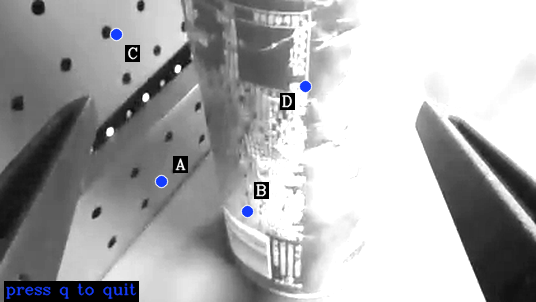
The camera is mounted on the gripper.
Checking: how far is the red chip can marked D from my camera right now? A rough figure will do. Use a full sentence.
The red chip can marked D has a depth from the camera of 101 mm.

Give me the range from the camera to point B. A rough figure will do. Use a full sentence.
Judging by eye, point B is 144 mm from the camera.

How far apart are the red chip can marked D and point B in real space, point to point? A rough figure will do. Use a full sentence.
The 3D distance between the red chip can marked D and point B comes to 59 mm.

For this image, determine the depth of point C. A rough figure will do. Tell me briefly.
The camera is separated from point C by 170 mm.

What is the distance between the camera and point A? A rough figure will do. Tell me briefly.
From the lens, point A is about 219 mm away.

